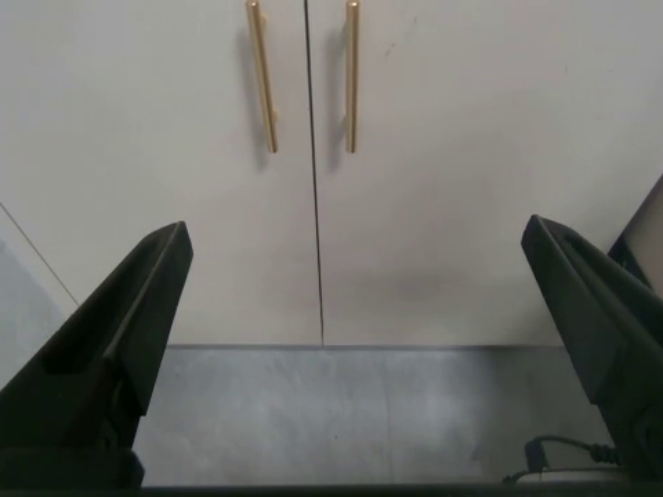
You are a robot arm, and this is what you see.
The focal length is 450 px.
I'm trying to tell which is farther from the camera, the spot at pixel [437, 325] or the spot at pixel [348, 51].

the spot at pixel [437, 325]

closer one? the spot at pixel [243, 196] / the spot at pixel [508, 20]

the spot at pixel [508, 20]

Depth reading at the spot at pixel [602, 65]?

roughly 15.6 inches

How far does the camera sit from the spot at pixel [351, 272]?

roughly 24.3 inches

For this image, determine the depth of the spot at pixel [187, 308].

roughly 27.0 inches

